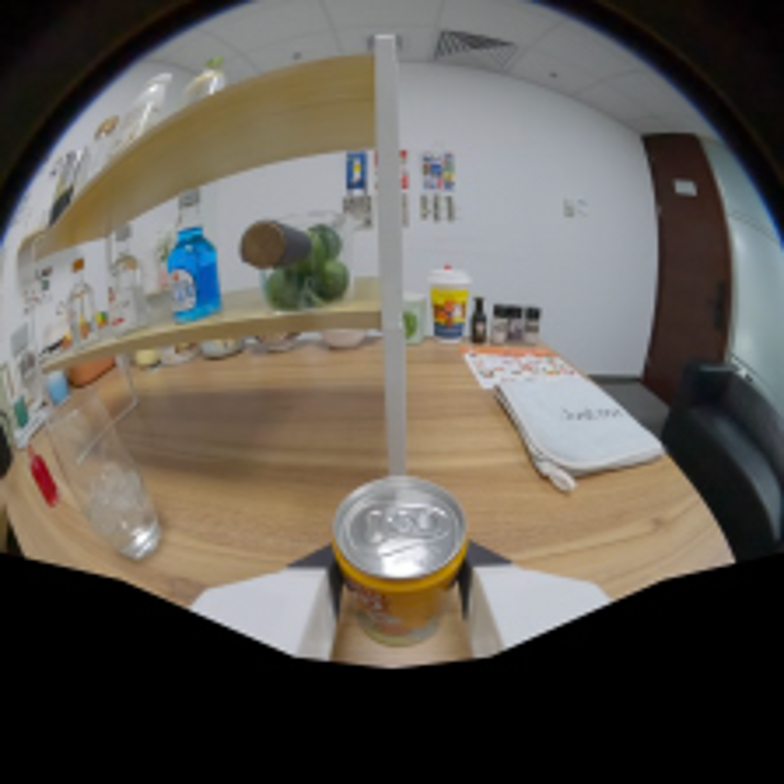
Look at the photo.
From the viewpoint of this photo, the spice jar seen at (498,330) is 60.0cm away.
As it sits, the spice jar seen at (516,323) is 7.3cm tall.
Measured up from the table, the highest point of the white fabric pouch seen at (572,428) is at 2.0cm.
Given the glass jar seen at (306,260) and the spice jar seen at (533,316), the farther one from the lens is the spice jar.
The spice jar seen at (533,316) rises 6.3cm from the table.
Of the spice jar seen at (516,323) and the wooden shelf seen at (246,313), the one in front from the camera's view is the wooden shelf.
